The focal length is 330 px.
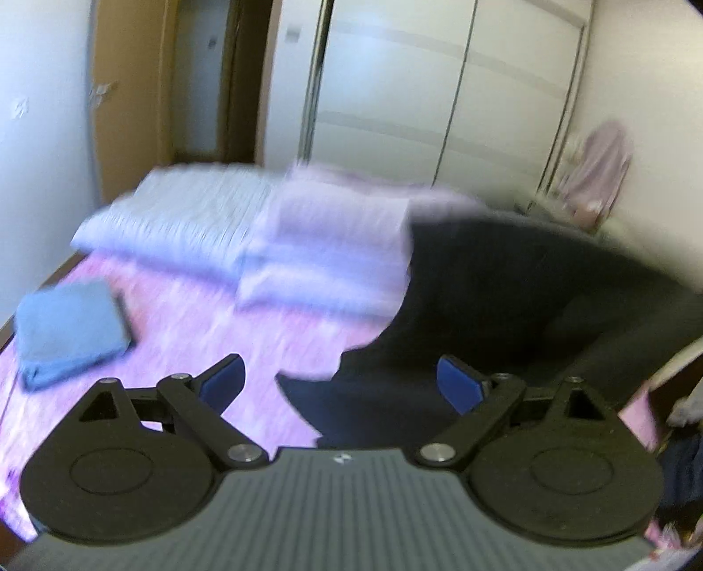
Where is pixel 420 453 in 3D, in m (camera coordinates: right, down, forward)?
(0.015, 0.036, 0.063)

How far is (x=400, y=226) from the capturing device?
0.802 metres

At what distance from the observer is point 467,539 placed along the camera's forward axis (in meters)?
0.040

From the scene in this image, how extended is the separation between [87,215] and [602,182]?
3253 millimetres

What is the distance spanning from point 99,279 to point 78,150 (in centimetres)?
155.8

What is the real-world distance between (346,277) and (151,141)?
7.832 feet

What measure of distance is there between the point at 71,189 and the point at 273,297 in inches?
71.50

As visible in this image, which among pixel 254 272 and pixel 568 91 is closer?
pixel 254 272

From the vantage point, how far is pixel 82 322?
56.6 cm

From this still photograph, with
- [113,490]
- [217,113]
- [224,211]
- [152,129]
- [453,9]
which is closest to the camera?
[113,490]

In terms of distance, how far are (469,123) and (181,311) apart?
6.601 feet

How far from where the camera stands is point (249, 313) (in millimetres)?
834

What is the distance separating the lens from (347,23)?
5.222ft

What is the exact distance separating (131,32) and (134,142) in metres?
0.887

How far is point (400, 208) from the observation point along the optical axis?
888mm

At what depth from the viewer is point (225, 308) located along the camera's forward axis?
0.829 meters

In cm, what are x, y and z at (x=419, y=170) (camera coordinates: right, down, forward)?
(45.7, -76.8, 208.5)

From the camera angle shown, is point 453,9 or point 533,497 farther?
point 453,9

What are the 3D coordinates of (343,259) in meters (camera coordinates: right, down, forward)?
(-0.020, -0.061, 0.786)

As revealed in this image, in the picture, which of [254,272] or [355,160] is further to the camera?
[355,160]

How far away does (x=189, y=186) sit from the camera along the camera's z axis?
108.3 centimetres

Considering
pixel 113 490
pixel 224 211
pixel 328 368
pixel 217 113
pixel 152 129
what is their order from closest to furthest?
pixel 113 490 → pixel 328 368 → pixel 224 211 → pixel 152 129 → pixel 217 113

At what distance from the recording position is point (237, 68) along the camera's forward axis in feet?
8.257
